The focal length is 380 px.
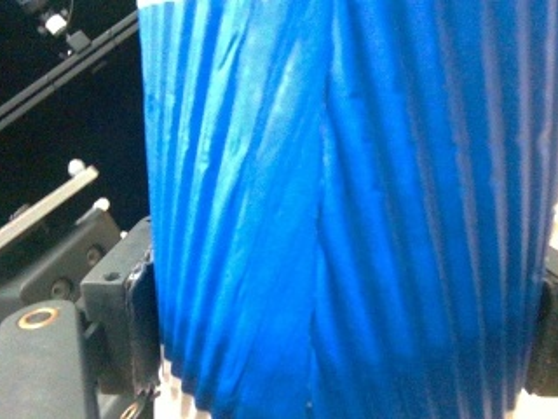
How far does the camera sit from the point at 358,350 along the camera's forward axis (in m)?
0.06

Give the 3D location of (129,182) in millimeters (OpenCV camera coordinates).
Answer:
(-408, -74, 1046)

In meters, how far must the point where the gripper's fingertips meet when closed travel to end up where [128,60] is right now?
1.06

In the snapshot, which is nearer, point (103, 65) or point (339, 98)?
point (339, 98)

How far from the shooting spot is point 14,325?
6.3cm

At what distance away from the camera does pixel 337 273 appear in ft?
0.17

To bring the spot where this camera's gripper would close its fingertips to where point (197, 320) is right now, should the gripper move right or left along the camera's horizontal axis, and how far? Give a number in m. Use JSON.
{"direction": "left", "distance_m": 0.024}

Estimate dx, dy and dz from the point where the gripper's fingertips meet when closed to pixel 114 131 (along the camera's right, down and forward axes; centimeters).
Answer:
(-45.0, -21.4, 90.6)

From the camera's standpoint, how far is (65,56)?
962 mm

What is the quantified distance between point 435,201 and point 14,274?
5.66 inches

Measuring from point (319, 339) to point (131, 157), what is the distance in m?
1.08

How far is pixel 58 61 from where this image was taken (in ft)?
3.15

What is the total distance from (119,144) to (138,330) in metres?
1.06

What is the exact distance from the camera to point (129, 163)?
1043 millimetres

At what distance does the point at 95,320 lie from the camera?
0.07 m

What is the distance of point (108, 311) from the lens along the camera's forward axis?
6.8 cm

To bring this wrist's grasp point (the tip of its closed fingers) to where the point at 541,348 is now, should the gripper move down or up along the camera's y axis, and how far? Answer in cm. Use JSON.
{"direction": "down", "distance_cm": 1.9}

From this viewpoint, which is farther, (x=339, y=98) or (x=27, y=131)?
(x=27, y=131)

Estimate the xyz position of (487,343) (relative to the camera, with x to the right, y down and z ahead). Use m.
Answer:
(0.034, 0.021, 0.060)

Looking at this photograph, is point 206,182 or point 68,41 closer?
point 206,182

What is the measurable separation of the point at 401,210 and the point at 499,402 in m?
0.04

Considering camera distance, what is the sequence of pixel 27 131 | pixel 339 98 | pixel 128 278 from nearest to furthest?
pixel 339 98 < pixel 128 278 < pixel 27 131

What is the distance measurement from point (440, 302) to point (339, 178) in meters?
0.03

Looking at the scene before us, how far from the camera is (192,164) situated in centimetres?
5.5

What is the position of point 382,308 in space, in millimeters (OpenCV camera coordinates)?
(15, 14, 54)

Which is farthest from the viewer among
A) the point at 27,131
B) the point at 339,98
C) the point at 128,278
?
the point at 27,131
